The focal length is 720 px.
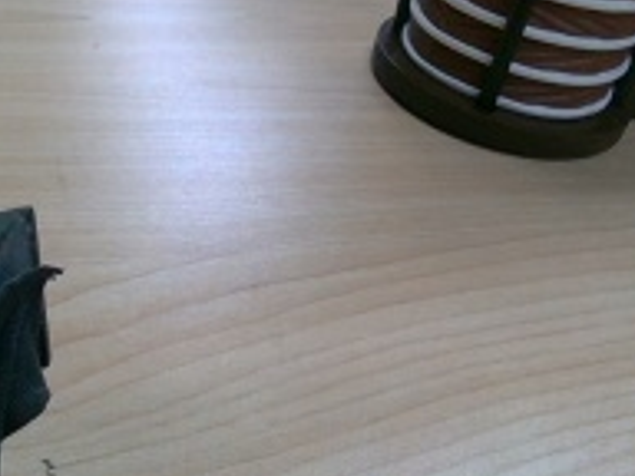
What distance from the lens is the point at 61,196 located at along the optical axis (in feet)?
0.650

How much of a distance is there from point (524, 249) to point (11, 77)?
17.9cm

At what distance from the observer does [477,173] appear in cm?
25.5

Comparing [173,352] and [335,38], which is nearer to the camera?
[173,352]

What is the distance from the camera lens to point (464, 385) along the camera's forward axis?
0.577 feet

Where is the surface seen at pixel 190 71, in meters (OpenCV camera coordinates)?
(-0.049, -0.063, 0.270)

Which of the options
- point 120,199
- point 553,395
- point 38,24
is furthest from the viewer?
point 38,24

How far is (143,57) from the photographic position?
0.270m

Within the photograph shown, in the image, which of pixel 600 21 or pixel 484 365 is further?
pixel 600 21

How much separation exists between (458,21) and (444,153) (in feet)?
0.158

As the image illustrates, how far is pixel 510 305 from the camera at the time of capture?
7.96 inches

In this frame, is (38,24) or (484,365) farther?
(38,24)

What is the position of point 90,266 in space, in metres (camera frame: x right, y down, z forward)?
(-0.058, 0.007, 0.179)

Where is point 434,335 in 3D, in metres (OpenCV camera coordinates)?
(0.030, 0.025, 0.187)

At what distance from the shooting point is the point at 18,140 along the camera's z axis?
0.700 feet

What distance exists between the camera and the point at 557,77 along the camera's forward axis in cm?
25.8

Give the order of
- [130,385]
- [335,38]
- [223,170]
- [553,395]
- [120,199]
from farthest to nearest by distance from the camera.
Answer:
[335,38] → [223,170] → [120,199] → [553,395] → [130,385]

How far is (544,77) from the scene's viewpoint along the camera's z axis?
258 mm

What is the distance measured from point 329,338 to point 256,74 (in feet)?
0.446

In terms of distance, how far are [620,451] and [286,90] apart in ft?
0.553

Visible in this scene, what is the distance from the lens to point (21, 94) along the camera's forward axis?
0.768 ft

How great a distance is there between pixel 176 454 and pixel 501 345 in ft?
0.295

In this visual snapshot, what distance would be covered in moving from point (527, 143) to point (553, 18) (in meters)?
0.045
